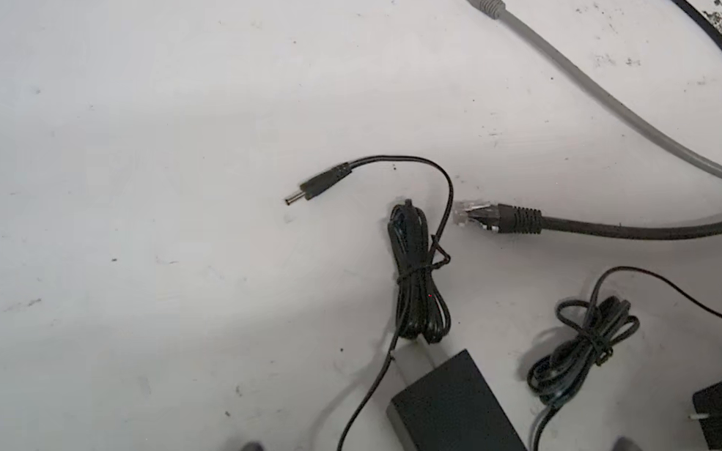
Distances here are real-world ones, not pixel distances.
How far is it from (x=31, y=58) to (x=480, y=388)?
277 millimetres

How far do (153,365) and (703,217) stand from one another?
284 millimetres

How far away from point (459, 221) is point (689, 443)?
13.6 cm

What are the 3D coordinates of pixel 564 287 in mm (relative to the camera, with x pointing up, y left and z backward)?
(-28, -101, -234)

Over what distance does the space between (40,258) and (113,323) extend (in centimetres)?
4.4

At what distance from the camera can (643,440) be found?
20.3 cm

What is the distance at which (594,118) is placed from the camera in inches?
11.38

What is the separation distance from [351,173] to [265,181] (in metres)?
0.04

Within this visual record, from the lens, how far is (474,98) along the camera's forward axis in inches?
11.44

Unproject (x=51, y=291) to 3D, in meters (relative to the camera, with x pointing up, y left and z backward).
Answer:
(-0.023, 0.123, -0.226)

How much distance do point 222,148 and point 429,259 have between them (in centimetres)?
12.0

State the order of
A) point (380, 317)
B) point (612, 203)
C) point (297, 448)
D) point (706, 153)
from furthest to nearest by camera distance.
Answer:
point (706, 153) → point (612, 203) → point (380, 317) → point (297, 448)

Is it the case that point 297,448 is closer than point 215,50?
Yes

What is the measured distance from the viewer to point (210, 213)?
9.67 inches

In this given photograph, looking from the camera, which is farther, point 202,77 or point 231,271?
point 202,77

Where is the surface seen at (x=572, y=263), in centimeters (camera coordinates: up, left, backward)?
(-1.8, -10.8, -24.1)

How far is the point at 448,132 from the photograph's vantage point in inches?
10.89

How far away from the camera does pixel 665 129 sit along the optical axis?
11.36 inches

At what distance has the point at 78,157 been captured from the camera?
257 mm

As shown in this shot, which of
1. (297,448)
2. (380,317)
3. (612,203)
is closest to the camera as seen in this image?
(297,448)

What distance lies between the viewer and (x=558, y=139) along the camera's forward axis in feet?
0.92

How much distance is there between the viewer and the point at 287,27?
1.016 feet
